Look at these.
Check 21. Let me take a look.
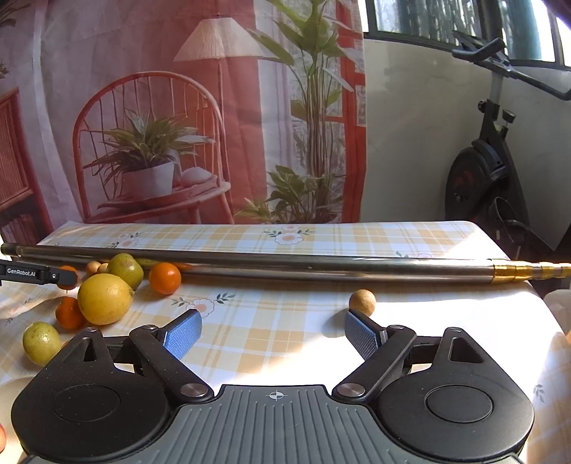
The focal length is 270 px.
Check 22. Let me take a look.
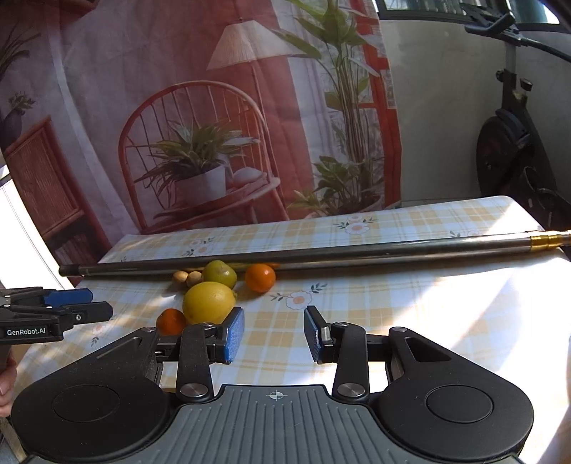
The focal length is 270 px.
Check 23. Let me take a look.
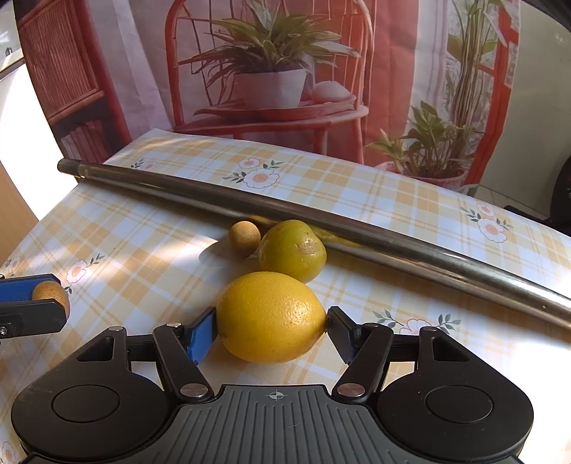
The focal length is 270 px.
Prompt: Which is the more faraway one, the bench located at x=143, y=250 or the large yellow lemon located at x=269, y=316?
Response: the bench

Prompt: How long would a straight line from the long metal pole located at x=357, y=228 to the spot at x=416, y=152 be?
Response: roughly 22.9 inches

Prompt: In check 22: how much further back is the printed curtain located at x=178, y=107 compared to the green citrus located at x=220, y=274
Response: roughly 9.5 inches

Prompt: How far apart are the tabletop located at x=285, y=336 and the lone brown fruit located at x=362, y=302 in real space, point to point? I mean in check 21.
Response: roughly 2.9 inches

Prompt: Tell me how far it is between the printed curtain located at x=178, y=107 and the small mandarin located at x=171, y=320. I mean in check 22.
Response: roughly 21.0 inches

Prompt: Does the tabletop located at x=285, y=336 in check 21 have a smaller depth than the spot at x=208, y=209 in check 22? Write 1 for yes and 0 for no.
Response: 1

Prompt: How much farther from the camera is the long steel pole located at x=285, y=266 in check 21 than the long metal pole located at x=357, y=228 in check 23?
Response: 3.4 inches

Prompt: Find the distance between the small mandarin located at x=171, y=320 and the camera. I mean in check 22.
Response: roughly 11.7 inches

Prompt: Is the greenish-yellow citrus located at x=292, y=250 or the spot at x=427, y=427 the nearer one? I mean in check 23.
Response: the spot at x=427, y=427

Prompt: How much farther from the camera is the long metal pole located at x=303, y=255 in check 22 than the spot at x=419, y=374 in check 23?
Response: 11.1 inches

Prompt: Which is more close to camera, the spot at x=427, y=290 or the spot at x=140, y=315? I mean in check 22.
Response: the spot at x=427, y=290

